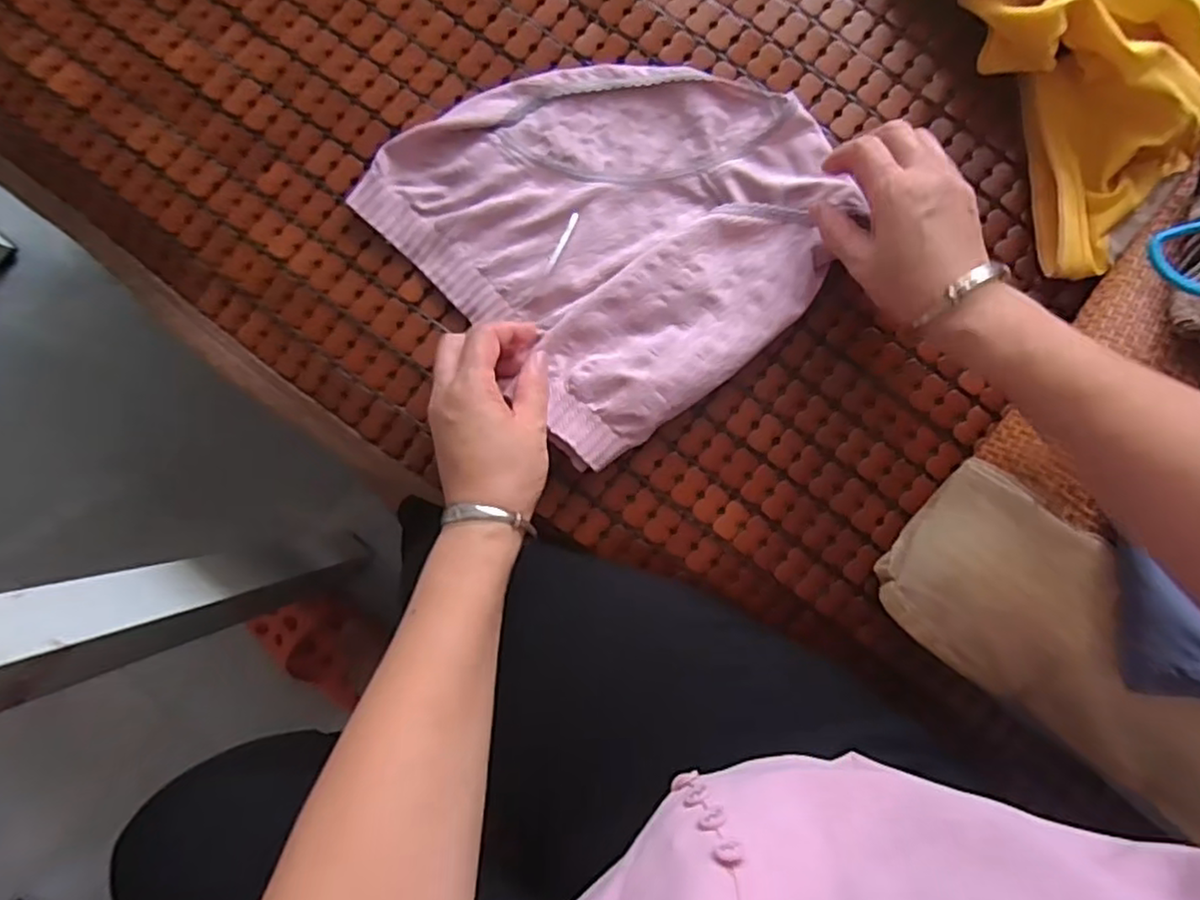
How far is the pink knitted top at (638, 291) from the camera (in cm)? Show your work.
Opposite edges: (554, 442), (852, 181)
Physical span ≈ 26.3 cm
Span in the image = sqrt((852 - 554)^2 + (442 - 181)^2) = 396 px
Focal length ≈ 670 px
Distance from the camera = focal length * physical span / span in the image = 670 * 26.3 / 396 = 44.5 cm
